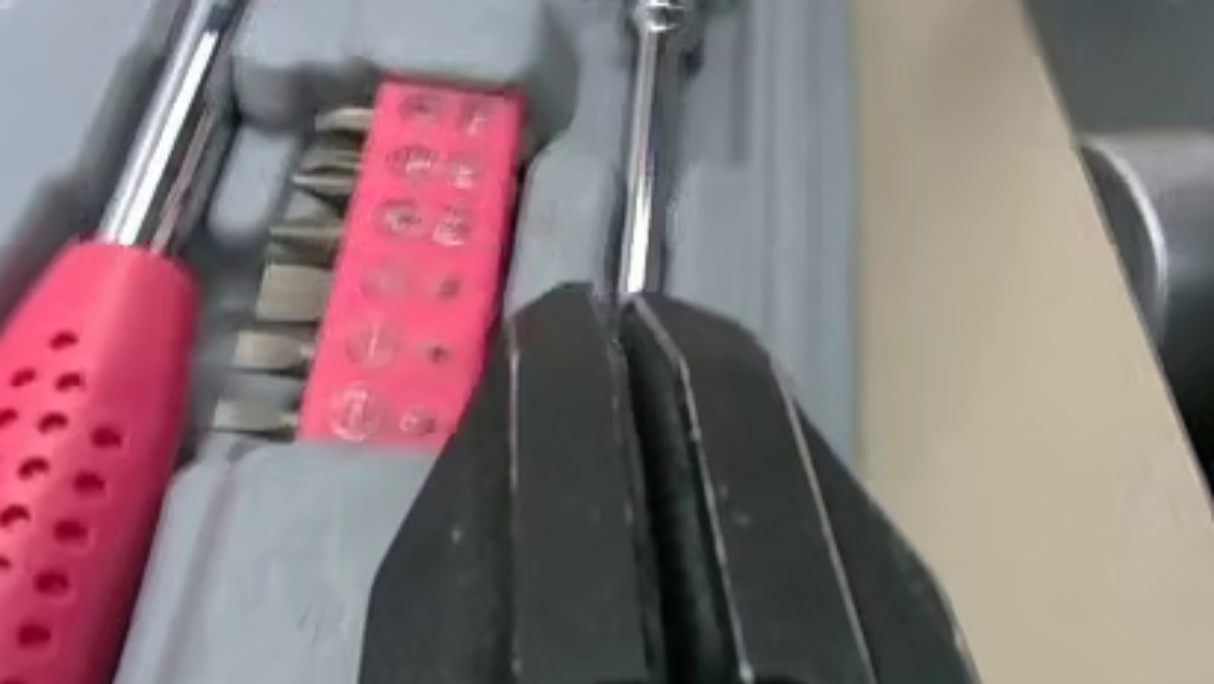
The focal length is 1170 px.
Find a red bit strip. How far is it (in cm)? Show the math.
Pixel: (411, 284)
Opposite edges: (340, 248), (503, 287)
Apparent size = √((503 − 340)² + (287 − 248)²) = 168 px
True size ≈ 1.8 cm
Distance from the camera = focal length × true size / apparent size = 1170 × 1.8 / 168 = 12.5 cm
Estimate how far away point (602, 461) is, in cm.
6.9
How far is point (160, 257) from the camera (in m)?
0.122
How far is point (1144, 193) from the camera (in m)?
0.306
